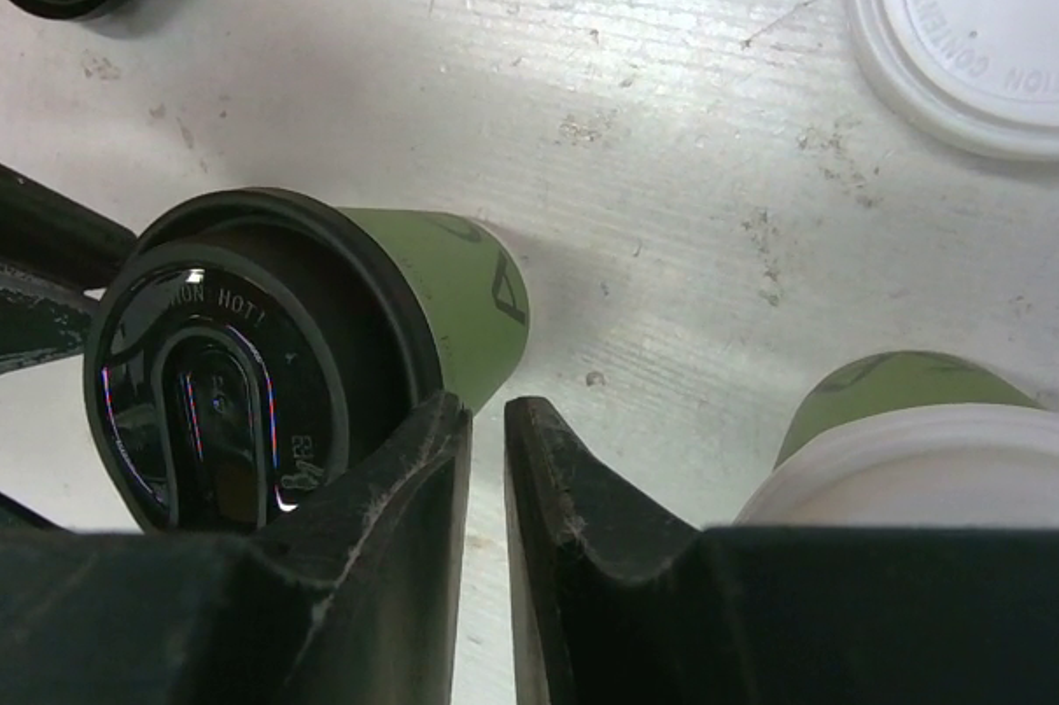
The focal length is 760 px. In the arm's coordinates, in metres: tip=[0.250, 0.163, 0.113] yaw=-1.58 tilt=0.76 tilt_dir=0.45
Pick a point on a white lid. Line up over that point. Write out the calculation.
White lid: pixel (1047, 18)
Spot straight below the gripper: (616, 305)
Error right in the image ≈ 0.097 m
Error up in the image ≈ 0.077 m
Image right, in the arm's axes = (cos(yaw), sin(yaw)) = (cos(-1.58), sin(-1.58)) = (-0.009, -1.000)
Image up, in the arm's axes = (-sin(yaw), cos(yaw)) = (1.000, -0.009)
Move = error right × image right + error up × image up = 0.097 × (-0.009, -1.000) + 0.077 × (1.000, -0.009) = (0.076, -0.098) m
Target = tip + move = (0.250, 0.163) + (0.076, -0.098) = (0.326, 0.065) m
Distance to move = √(0.076² + (-0.098)²) = 0.124 m
Already lined up (within 0.02 m)? 0.124 ≥ 0.02, so no
